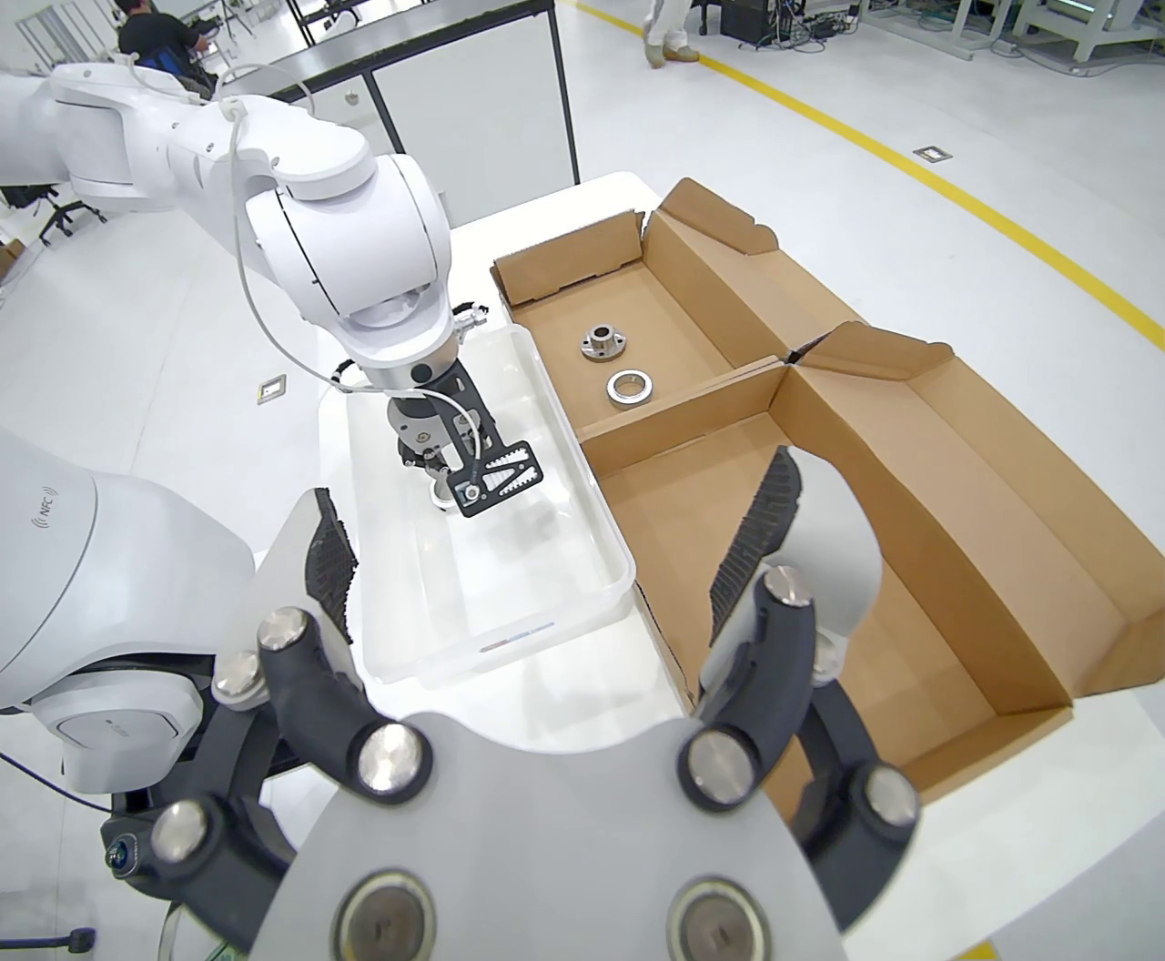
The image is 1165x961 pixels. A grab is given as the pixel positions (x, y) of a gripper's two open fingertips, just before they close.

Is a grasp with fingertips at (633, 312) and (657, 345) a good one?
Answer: No

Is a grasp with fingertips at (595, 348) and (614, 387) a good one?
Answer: No

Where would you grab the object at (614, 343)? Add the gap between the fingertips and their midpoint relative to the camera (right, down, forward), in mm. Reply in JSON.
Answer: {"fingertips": [[570, 347], [636, 337]], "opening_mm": 83, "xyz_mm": [49, -150, 541]}

